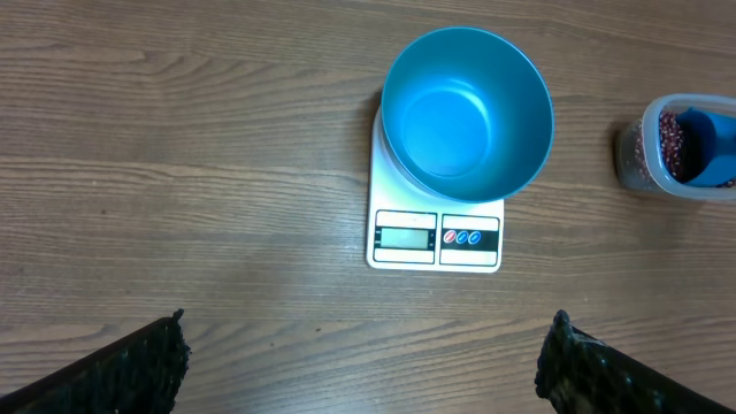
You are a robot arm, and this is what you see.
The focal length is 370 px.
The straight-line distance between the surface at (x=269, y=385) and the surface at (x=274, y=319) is 6.6 centimeters.
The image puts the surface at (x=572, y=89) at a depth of 48.1 centimeters.
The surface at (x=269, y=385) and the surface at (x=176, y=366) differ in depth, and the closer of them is the surface at (x=176, y=366).
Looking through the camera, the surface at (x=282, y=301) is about 38.7 centimeters away.
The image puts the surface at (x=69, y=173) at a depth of 36.7 centimeters.
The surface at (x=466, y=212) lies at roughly 41.3 centimeters from the camera.
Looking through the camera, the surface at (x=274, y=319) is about 38.4 centimeters away.
